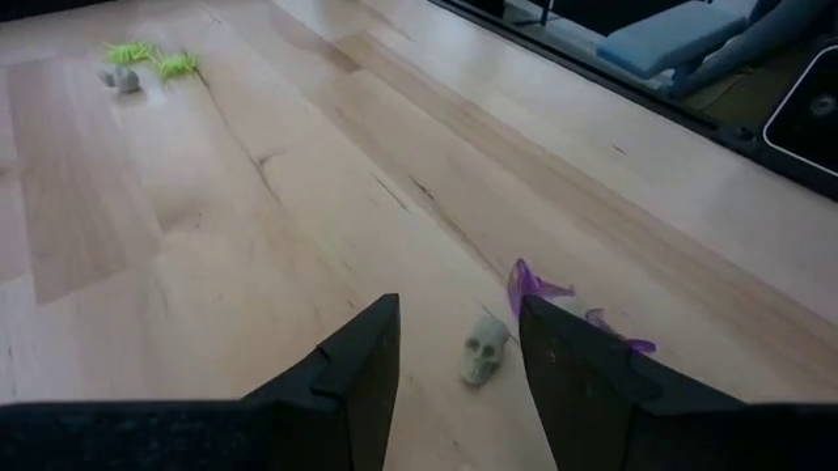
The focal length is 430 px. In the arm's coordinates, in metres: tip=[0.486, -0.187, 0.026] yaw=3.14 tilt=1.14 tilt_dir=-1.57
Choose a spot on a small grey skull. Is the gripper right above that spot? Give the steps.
Small grey skull: at (483, 349)
Where the gripper would land: (458, 360)
Error right in the picture ~ 0.008 m
Error up in the picture ~ 0.001 m
Picture right, in the arm's axes = (cos(yaw), sin(yaw)) = (cos(3.14), sin(3.14)) = (-1.000, 0.002)
Picture up, in the arm's axes = (-sin(yaw), cos(yaw)) = (-0.002, -1.000)
Move = error right * picture right + error up * picture up = 0.008 * (-1.000, 0.002) + 0.001 * (-0.002, -1.000) = (-0.008, -0.001) m
New position = tip + move = (0.486, -0.187) + (-0.008, -0.001) = (0.478, -0.188) m
Length of the move = sqrt((-0.008)**2 + (-0.001)**2) = 0.008 m
Lined up (within 0.02 m)? 0.008 < 0.02, so yes
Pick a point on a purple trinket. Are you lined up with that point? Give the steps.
Purple trinket: at (540, 284)
Where the gripper would land: (458, 360)
Error right in the picture ~ 0.029 m
Error up in the picture ~ 0.026 m
Picture right, in the arm's axes = (cos(yaw), sin(yaw)) = (cos(3.14), sin(3.14)) = (-1.000, 0.002)
Picture up, in the arm's axes = (-sin(yaw), cos(yaw)) = (-0.002, -1.000)
Move = error right * picture right + error up * picture up = 0.029 * (-1.000, 0.002) + 0.026 * (-0.002, -1.000) = (-0.029, -0.026) m
New position = tip + move = (0.486, -0.187) + (-0.029, -0.026) = (0.457, -0.213) m
Length of the move = sqrt((-0.029)**2 + (-0.026)**2) = 0.039 m
Lined up (within 0.02 m)? 0.039 >= 0.02, so no
